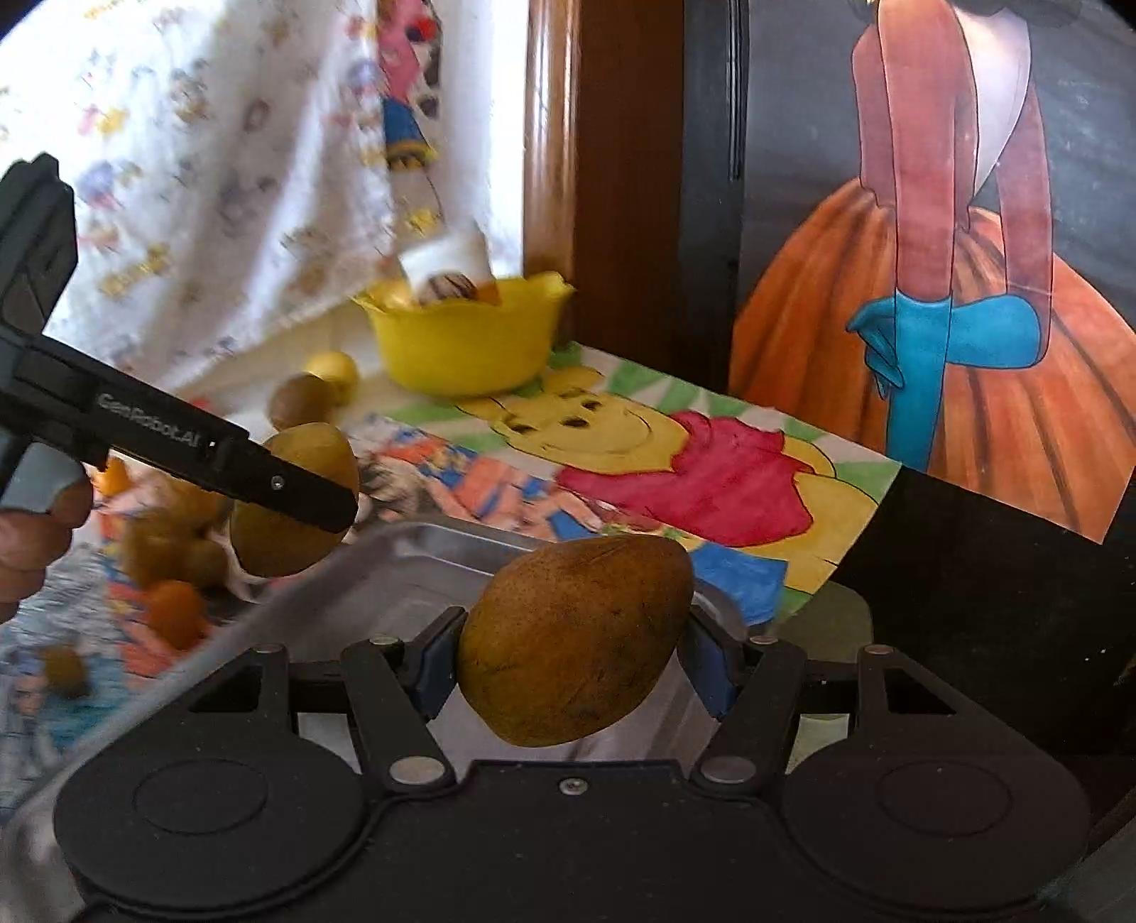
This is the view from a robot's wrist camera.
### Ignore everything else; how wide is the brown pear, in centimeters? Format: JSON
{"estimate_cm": 5.3}

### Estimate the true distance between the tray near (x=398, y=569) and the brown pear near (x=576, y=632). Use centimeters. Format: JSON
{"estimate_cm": 18.6}

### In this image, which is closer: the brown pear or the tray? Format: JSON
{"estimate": "brown pear"}

